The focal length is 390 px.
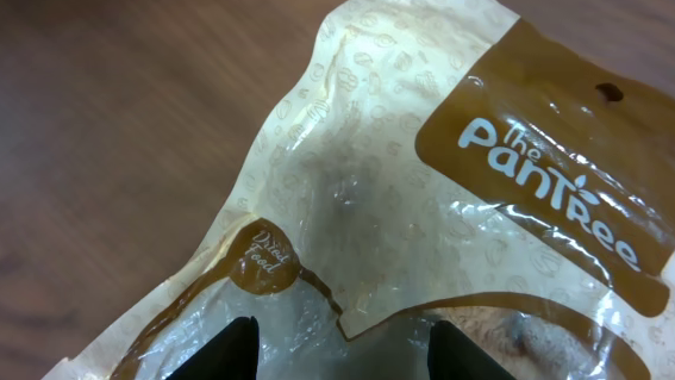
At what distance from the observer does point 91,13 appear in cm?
14.3

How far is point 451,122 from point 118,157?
4.43 inches

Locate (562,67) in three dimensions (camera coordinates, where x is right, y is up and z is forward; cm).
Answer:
(7.1, 3.9, 12.0)

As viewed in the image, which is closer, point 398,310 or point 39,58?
point 398,310

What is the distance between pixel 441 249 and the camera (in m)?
0.105

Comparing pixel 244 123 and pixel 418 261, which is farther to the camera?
pixel 244 123

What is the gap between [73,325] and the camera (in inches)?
5.22

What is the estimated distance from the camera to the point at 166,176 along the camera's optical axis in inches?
5.24

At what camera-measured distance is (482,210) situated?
0.353 ft

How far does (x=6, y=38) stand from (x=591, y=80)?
20.5 centimetres

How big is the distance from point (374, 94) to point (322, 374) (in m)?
0.083

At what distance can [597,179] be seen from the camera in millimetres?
108

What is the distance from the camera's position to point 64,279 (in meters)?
0.134

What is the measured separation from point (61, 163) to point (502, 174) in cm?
14.8

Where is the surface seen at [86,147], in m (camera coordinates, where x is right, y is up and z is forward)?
(-0.089, 0.015, 0.138)

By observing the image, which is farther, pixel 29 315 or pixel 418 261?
pixel 29 315

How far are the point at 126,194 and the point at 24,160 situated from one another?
0.042 m

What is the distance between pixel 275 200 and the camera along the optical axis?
0.381 feet

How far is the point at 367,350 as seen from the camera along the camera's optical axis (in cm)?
10.6

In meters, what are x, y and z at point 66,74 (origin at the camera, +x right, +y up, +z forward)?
(-0.098, 0.042, 0.142)

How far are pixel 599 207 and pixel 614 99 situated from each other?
3.7 cm
